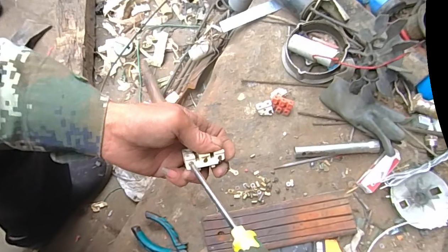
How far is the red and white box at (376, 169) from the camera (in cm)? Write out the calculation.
Endpoints: (398, 151), (362, 190)
Real span ~ 9.9 cm
Span in the image = sqrt((398 - 362)**2 + (190 - 151)**2) = 53 px
Focal length ~ 280 px
Distance from the camera = focal length * real span / span in the image = 280 * 9.9 / 53 = 52.3 cm
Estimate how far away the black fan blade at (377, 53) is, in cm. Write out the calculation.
Endpoints: (396, 19), (358, 92)
Real span ~ 14.6 cm
Span in the image = sqrt((396 - 358)**2 + (92 - 19)**2) = 82 px
Distance from the camera = focal length * real span / span in the image = 280 * 14.6 / 82 = 49.9 cm
